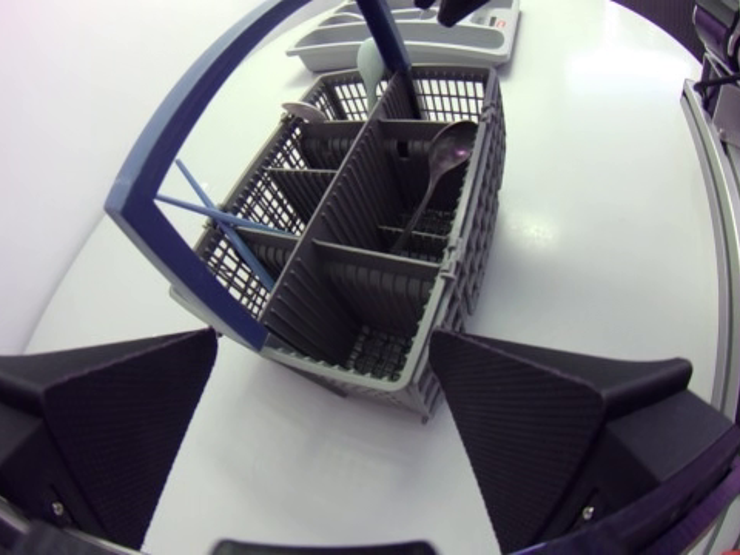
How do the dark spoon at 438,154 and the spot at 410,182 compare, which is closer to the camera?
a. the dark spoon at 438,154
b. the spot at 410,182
a
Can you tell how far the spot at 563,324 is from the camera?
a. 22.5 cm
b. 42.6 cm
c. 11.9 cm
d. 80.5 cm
a
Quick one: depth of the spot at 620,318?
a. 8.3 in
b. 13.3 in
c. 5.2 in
a
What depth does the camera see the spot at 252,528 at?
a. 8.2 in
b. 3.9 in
a
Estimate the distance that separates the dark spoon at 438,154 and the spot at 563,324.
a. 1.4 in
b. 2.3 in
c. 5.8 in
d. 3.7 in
c
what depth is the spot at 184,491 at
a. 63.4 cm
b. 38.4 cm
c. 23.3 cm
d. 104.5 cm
c
